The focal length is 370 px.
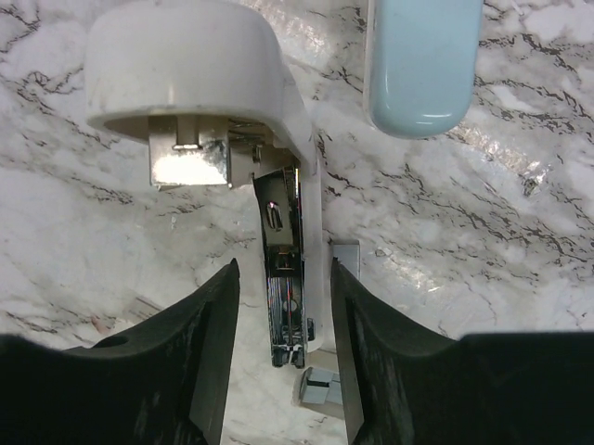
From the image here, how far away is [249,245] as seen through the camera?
0.178m

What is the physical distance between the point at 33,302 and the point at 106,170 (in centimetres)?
9.7

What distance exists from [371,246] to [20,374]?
14.9 cm

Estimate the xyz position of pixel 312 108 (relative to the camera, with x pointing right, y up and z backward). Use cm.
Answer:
(0.5, 4.9, -15.3)

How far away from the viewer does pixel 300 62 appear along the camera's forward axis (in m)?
0.148

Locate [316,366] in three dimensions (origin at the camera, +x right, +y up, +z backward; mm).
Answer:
(8, -73, -186)

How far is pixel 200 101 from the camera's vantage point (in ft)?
0.185

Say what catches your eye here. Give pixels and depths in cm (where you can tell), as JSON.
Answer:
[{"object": "small oblong stapler", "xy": [260, 83]}, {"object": "bright metal track", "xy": [281, 278], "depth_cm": 14.6}]

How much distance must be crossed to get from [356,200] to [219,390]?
0.318ft

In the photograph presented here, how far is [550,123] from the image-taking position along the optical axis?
146 mm

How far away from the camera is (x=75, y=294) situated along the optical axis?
0.199 m

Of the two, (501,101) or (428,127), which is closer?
(428,127)

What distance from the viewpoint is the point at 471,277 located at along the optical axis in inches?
6.79

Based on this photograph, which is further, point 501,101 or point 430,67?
point 501,101

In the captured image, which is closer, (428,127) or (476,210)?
(428,127)

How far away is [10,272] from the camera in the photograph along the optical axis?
0.198m

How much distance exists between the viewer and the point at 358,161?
0.523 feet

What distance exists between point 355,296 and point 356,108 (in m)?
0.084
